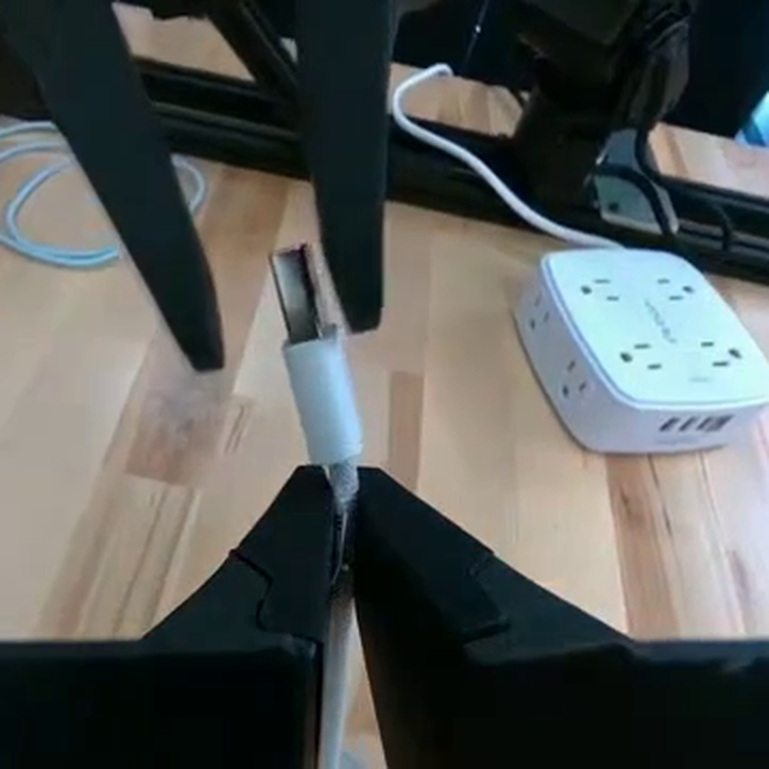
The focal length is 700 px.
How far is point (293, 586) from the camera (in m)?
0.067
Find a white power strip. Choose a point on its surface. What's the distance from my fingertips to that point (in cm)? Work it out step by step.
Where the fingertips would meet: at (355, 496), depth: about 10.9 cm
White power strip: at (658, 381), depth: about 31.9 cm
Ahead = object depth - fingertip depth = 31.9 - 10.9 = 21.0 cm
Right of the fingertips: about 16.1 cm
Down from the fingertips: about -1.7 cm
Straight-line distance = sqrt(ahead^2 + right^2 + down^2) = sqrt(21.0^2 + 16.1^2 + (-1.7)^2) = 26.5 cm
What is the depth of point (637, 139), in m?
0.418
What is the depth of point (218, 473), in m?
0.306
